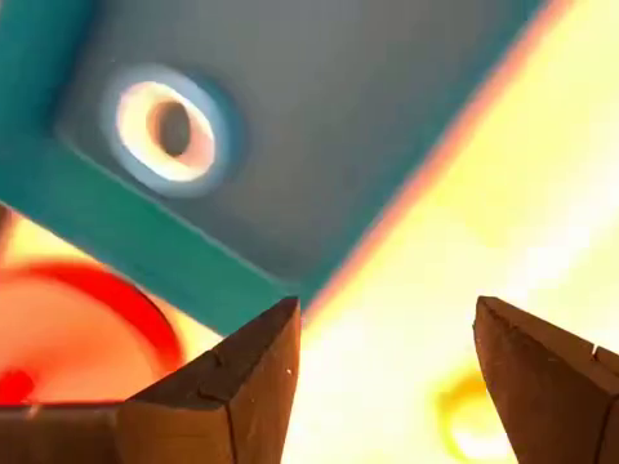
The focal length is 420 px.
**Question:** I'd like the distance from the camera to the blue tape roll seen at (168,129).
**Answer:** 22.8 cm

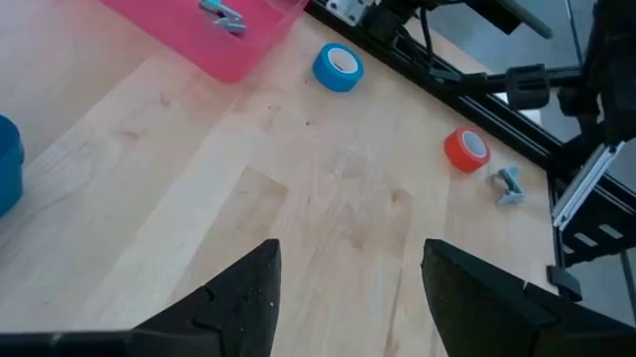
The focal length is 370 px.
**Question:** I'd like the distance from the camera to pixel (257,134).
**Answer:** 37.9 cm

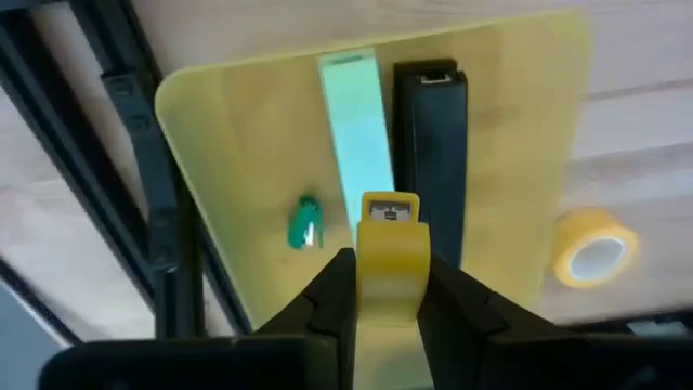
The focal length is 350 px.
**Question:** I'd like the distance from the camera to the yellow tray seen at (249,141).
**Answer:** 22.6 cm

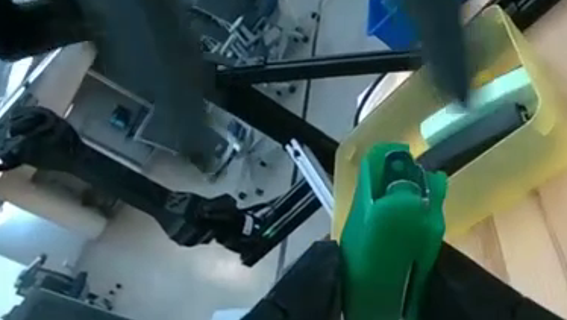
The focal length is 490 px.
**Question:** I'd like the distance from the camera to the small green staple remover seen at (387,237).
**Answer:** 8.3 cm

